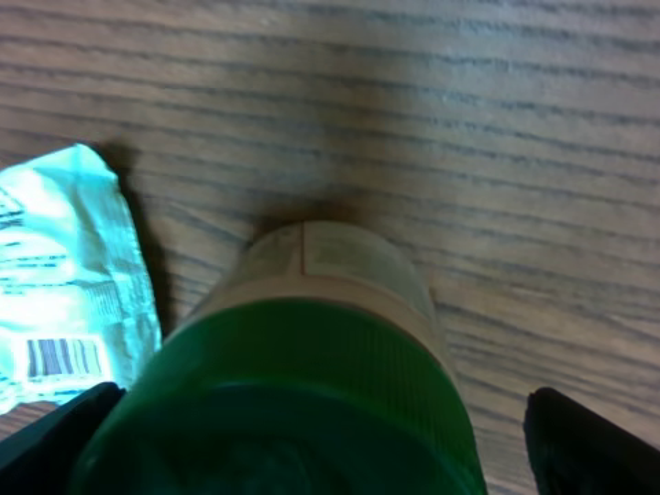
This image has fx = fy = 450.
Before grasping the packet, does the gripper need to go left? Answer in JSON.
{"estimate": true}

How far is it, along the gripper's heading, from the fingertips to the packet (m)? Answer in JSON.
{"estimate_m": 0.034}

